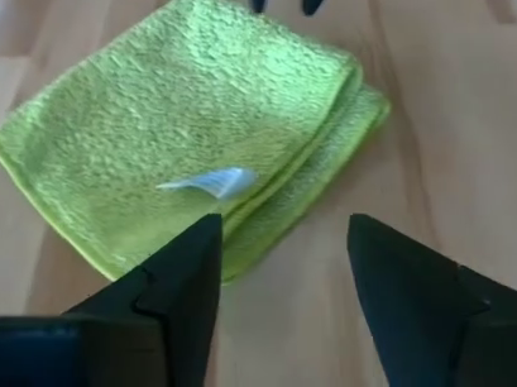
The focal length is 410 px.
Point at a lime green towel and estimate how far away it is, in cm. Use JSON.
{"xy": [210, 94], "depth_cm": 22.8}
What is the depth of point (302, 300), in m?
0.174
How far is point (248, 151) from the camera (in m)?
0.208
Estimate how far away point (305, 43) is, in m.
0.233
